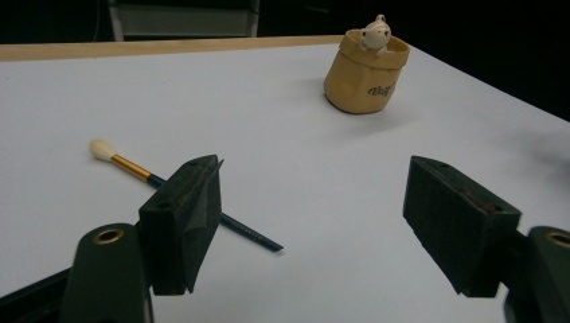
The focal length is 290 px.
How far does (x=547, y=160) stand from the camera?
1.157 ft

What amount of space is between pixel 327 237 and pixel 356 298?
0.04 metres

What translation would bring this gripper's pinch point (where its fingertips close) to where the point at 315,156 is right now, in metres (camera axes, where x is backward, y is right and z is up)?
(-0.162, 0.019, 0.012)

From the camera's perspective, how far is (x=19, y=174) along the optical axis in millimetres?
199

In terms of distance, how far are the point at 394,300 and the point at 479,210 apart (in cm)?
13.7

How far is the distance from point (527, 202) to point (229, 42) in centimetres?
48.0

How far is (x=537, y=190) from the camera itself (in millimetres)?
301

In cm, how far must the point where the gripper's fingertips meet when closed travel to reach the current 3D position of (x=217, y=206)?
3.8

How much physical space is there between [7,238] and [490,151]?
0.44m

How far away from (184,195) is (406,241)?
0.19 m

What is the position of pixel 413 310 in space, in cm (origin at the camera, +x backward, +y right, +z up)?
(-17.8, 7.9, -9.1)

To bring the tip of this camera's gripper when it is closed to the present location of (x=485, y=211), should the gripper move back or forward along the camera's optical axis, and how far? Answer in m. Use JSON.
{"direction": "back", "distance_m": 0.046}

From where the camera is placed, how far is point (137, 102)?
0.29m

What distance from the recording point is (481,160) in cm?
32.6

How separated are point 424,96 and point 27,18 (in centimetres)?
161.4

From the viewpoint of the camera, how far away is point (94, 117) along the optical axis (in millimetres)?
260

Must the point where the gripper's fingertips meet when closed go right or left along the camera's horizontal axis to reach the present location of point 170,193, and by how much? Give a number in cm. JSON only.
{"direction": "left", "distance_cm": 3.9}

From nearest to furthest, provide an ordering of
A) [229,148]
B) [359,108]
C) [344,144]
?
1. [229,148]
2. [344,144]
3. [359,108]

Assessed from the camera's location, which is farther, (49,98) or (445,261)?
(49,98)

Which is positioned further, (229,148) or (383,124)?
(383,124)

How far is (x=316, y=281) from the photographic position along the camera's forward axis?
181 millimetres

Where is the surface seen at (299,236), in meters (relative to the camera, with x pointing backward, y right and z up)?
(-0.205, 0.010, -0.052)

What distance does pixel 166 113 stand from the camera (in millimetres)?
285

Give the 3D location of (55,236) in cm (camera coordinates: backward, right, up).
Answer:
(-17.2, -13.6, -4.4)

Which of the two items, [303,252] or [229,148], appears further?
[229,148]

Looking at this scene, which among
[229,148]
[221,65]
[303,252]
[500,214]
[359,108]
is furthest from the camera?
[221,65]

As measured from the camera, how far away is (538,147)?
1.230ft
